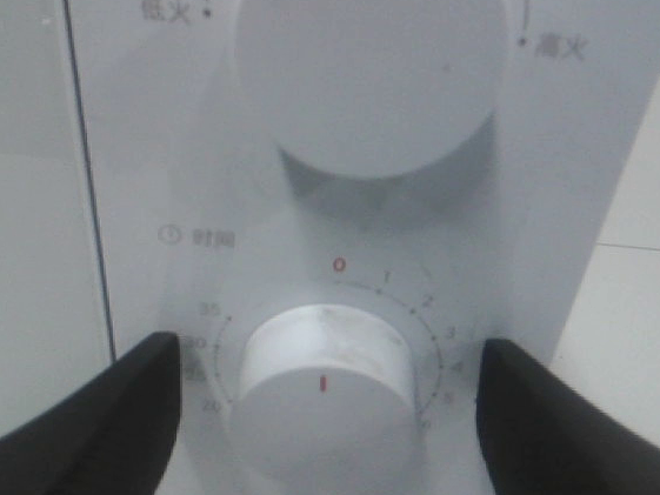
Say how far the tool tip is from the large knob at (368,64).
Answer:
The gap is 2.7 inches.
